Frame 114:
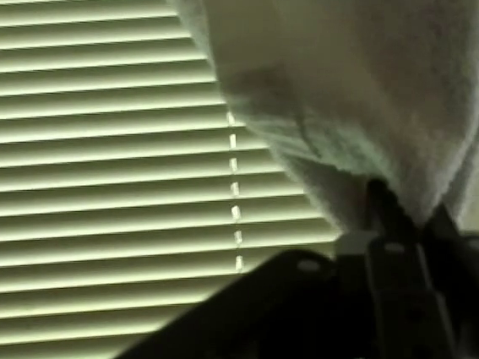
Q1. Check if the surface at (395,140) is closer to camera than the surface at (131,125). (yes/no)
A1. Yes

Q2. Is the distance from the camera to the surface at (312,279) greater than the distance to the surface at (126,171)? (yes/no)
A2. No

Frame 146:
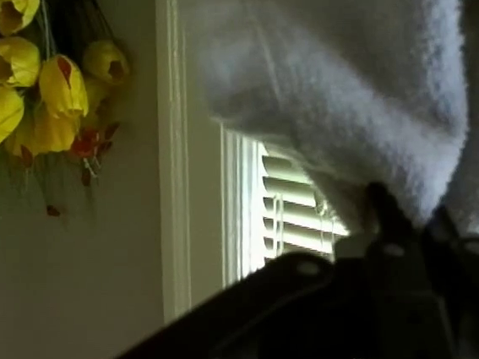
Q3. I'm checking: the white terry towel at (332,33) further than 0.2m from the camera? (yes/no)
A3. No

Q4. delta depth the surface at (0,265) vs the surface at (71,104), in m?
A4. The gap is 0.296m.

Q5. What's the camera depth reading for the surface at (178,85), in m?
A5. Somewhere near 0.599m.

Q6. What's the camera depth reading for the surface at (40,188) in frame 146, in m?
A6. About 0.819m.

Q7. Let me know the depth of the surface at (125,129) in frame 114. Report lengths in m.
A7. Around 0.503m.

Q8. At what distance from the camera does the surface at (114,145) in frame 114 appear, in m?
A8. Around 0.502m.

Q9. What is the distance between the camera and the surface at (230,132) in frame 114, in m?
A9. I'd say 0.498m.

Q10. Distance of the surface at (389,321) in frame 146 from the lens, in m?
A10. 0.096m or so.

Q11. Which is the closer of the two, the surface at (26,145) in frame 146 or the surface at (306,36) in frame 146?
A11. The surface at (306,36) in frame 146 is nearer the lens.

